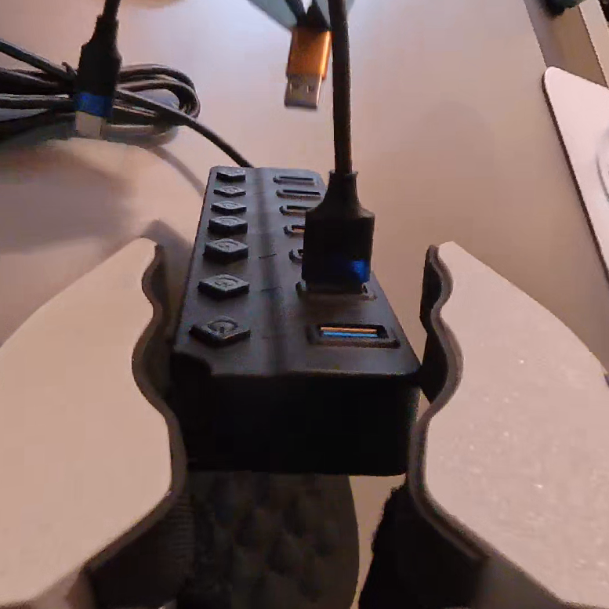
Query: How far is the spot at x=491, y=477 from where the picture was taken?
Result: 3.0 inches
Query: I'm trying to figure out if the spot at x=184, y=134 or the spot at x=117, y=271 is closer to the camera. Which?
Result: the spot at x=117, y=271
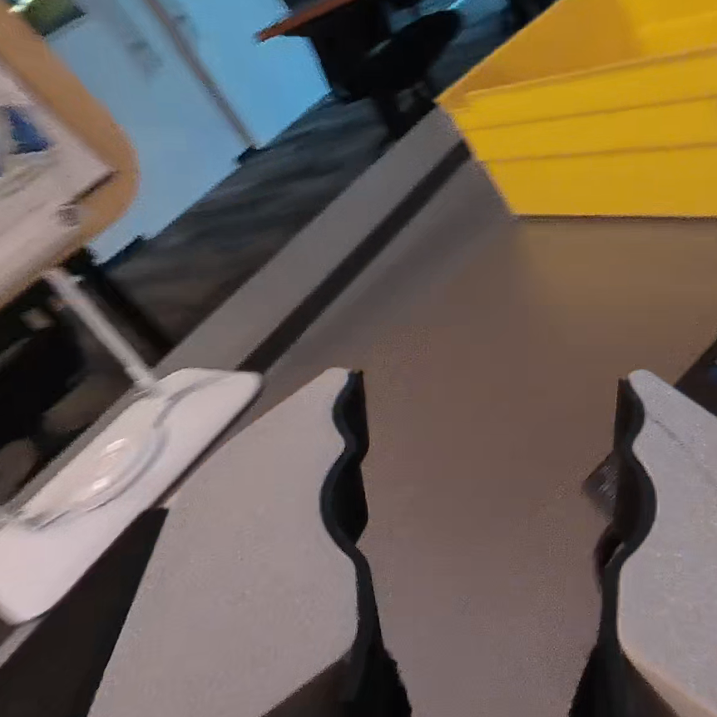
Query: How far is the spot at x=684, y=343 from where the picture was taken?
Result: 12.2 inches
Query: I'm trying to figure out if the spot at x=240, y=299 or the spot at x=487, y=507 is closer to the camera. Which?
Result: the spot at x=487, y=507
